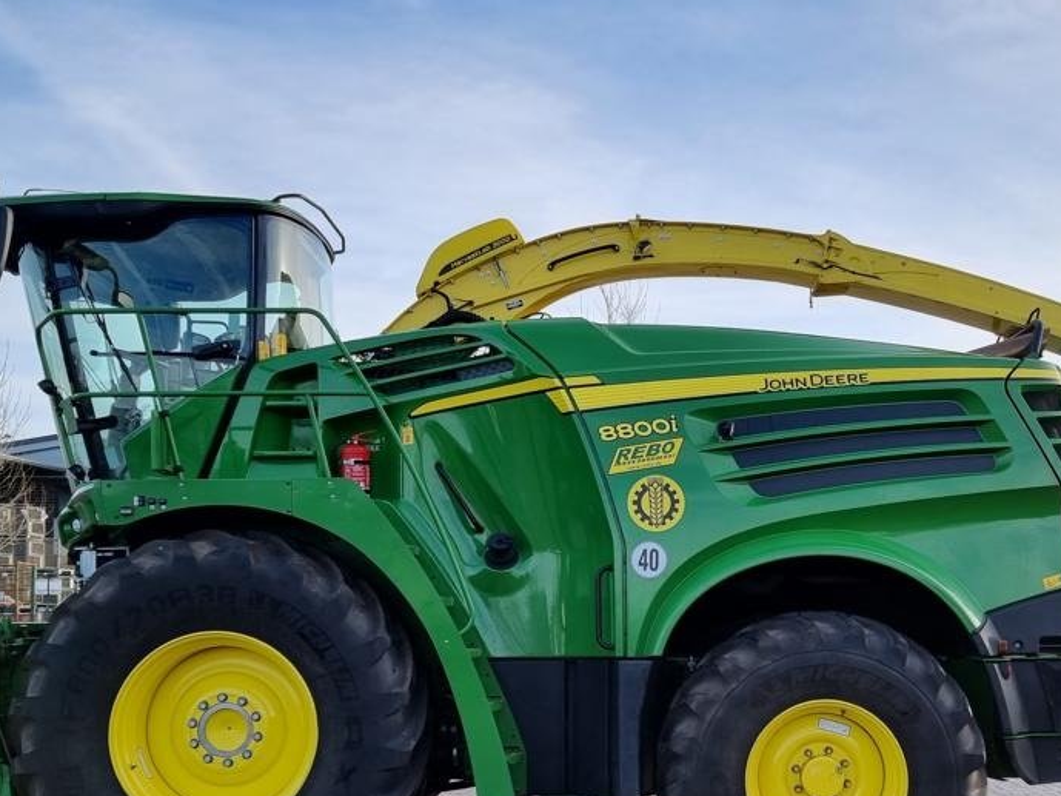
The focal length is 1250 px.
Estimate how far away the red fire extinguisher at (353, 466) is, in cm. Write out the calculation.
Endpoints: (358, 435), (358, 487)
Real span ~ 20.1 cm
Apparent span = 487 - 435 = 52 px
Distance = focal length * real span / apparent span = 1250 * 20.1 / 52 = 483.2 cm
